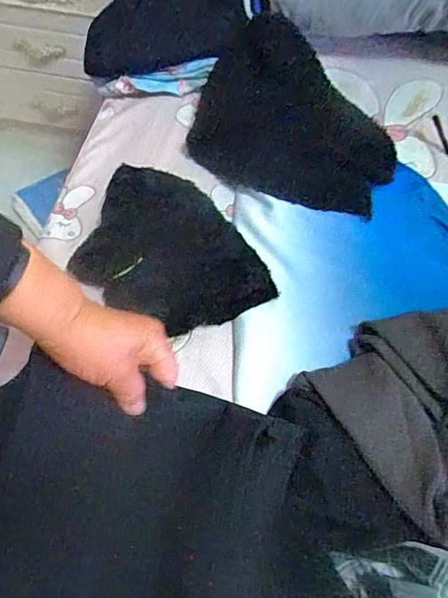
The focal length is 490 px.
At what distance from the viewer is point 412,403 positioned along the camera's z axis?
0.433 m

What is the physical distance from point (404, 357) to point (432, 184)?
0.981ft

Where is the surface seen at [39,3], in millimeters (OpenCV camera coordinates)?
(-366, -586, 982)

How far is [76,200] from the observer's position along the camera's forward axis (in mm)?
622

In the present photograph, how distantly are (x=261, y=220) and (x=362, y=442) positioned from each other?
0.876 feet

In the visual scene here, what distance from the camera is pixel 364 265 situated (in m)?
0.559

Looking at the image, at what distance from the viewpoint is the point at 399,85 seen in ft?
2.436

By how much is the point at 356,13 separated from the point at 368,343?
1.636ft

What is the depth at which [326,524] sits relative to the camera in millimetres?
381

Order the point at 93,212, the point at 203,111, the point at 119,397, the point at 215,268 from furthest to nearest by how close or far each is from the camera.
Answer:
1. the point at 203,111
2. the point at 93,212
3. the point at 215,268
4. the point at 119,397

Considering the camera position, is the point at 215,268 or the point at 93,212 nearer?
the point at 215,268

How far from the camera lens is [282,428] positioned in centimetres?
42.3

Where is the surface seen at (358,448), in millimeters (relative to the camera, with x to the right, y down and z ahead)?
(112, 125, 413)

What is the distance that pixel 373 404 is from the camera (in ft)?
1.431

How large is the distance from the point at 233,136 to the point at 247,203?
0.415 feet

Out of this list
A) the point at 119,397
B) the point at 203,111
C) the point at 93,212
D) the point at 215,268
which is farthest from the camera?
the point at 203,111

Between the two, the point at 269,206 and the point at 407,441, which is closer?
the point at 407,441

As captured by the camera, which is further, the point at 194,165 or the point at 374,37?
the point at 374,37

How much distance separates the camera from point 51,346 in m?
0.333

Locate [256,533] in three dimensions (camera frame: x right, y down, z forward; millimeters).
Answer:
(26, 188, 393)

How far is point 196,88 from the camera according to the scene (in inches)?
27.01

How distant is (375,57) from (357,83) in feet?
0.202

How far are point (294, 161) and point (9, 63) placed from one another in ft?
2.695
